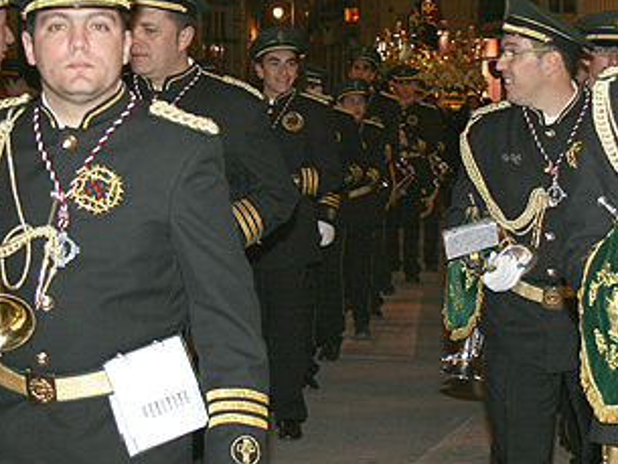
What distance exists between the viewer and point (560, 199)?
5684 millimetres

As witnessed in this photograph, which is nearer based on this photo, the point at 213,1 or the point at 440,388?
the point at 440,388

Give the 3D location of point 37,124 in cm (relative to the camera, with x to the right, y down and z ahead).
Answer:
(-80, -32, 397)

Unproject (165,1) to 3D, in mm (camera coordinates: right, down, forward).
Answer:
(-690, -1111, 6420)

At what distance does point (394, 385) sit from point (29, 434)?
23.0ft

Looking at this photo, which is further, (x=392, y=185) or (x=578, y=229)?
(x=392, y=185)

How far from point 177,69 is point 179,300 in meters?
3.04

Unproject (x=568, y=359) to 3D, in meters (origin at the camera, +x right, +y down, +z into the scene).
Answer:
(1.10, 0.54, 5.57)

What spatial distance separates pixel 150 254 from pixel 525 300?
2395 millimetres

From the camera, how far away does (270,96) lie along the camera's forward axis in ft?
32.8

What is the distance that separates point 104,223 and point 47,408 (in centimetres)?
53

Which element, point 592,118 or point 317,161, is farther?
point 317,161

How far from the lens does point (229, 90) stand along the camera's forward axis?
21.9 feet

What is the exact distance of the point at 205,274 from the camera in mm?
3703

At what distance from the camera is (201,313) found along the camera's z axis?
371 cm

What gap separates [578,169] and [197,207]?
45.2 inches

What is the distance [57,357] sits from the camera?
3742 mm

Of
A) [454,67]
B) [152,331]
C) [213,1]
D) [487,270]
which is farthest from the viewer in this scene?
[213,1]

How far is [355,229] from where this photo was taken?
508 inches

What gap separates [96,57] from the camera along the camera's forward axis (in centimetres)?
384

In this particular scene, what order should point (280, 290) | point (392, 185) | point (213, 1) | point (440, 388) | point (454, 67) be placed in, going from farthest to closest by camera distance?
point (213, 1)
point (454, 67)
point (392, 185)
point (440, 388)
point (280, 290)

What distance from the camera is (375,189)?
13885mm

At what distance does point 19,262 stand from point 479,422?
5.91 m
